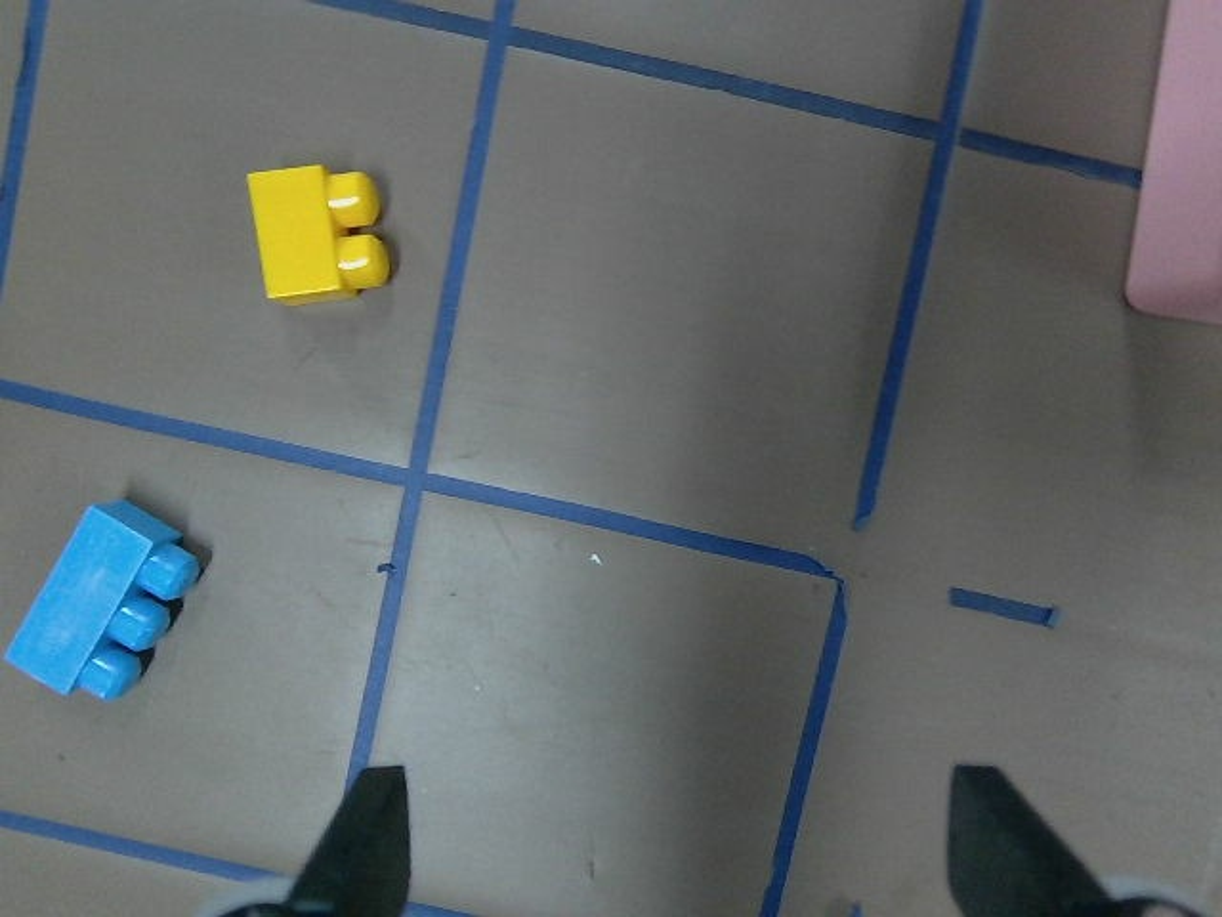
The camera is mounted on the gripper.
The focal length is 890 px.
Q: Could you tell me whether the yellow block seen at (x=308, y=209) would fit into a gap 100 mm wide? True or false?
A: True
